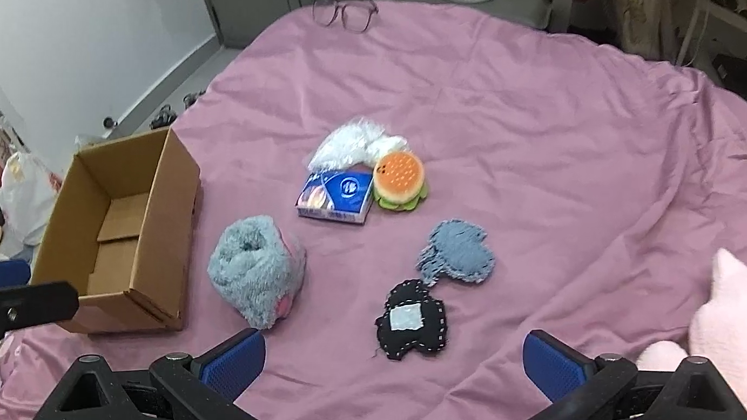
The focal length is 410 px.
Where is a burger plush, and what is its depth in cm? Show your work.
Pixel: (399, 181)
Edges: (373, 182), (425, 180)
Span in pixels = √((425 − 373)² + (182 − 180)²) = 52 px
Actual span ≈ 5.0 cm
Depth = focal length × actual span ÷ span in pixels = 410 × 5.0 ÷ 52 = 39.4 cm
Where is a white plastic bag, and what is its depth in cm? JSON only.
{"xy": [350, 140], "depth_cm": 42.5}
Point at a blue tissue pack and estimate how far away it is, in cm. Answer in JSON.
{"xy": [337, 194], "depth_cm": 39.6}
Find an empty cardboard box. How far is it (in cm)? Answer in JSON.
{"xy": [122, 224], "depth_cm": 42.6}
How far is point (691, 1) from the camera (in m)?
0.63
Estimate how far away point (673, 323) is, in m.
0.30
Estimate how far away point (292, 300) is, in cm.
35.3
